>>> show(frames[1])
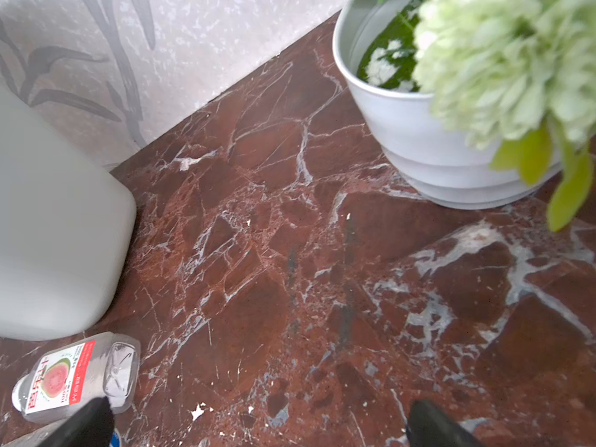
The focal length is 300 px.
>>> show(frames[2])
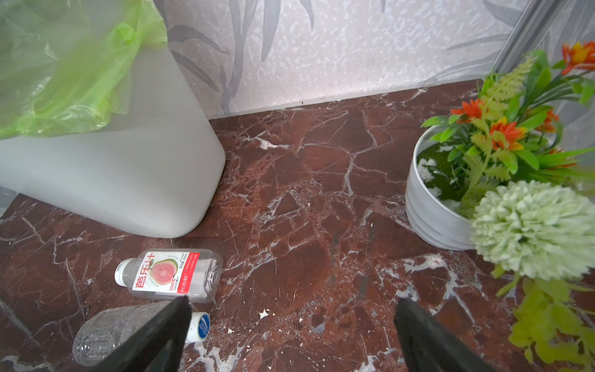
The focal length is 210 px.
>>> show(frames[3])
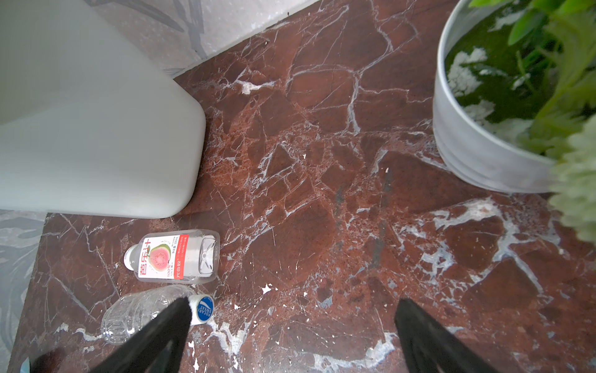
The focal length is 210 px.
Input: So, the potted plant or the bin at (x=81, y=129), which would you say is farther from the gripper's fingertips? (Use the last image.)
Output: The bin
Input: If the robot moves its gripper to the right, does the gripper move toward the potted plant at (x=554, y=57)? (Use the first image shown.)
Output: Yes
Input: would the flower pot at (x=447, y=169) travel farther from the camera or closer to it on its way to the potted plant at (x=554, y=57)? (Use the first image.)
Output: Closer
